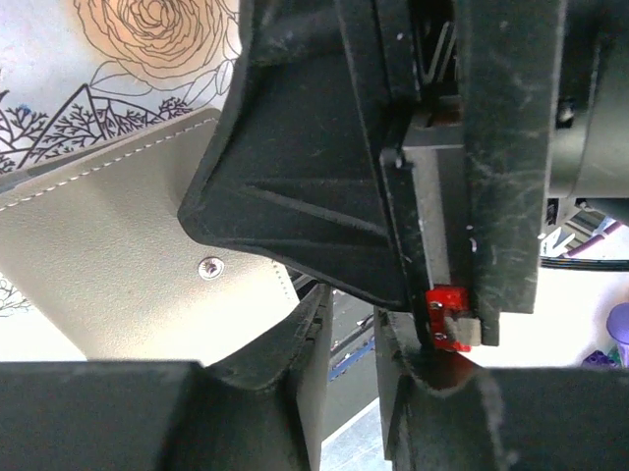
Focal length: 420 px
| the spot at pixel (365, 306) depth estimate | 9.3in |
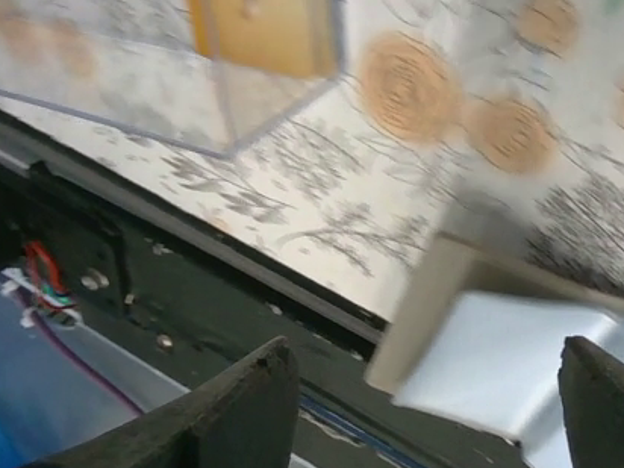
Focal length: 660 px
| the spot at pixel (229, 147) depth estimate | 11.8in |
